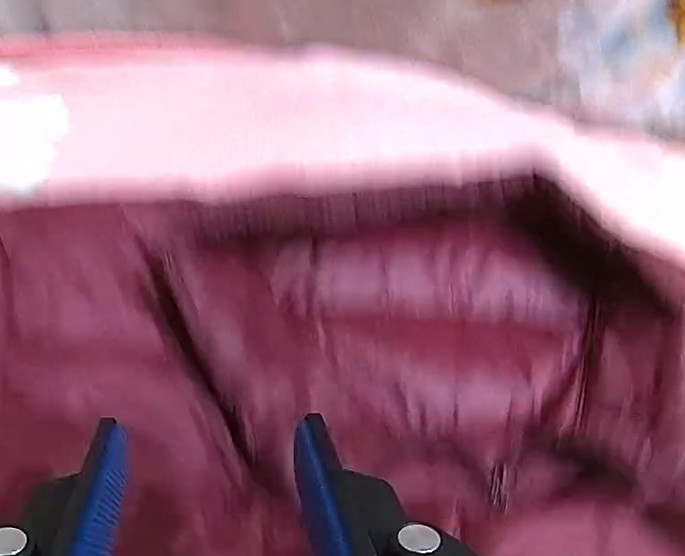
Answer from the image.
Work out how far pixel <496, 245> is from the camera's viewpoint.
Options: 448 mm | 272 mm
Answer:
272 mm
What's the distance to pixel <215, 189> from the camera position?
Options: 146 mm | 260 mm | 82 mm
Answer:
260 mm
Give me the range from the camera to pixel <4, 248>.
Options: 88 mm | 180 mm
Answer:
180 mm
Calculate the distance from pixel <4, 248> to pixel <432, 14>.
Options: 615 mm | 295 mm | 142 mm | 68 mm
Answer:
295 mm
